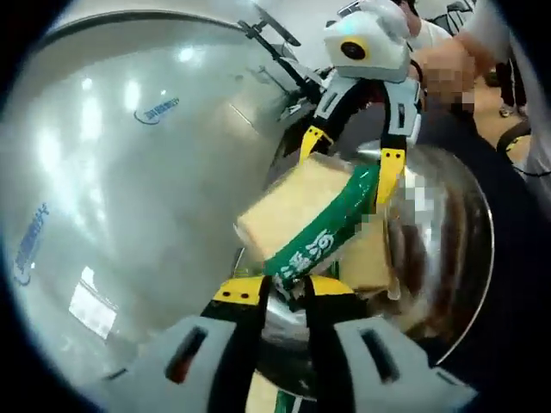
[INFO] the wrapped bread at pixel (301,215) distance from lens: 5.5 inches
[INFO] the wrapper at pixel (323,237) distance to camera: 4.3 inches
[INFO] more distant: pixel (183,163) or pixel (353,305): Pixel (183,163)
